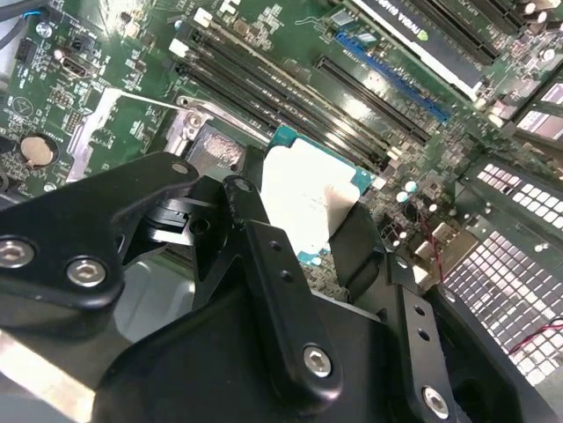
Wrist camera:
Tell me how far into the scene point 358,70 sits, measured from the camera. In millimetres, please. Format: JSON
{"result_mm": 220}
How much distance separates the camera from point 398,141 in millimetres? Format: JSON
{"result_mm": 239}
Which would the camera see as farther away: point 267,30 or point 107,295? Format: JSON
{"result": "point 267,30"}
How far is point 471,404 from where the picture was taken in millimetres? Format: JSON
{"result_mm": 91}
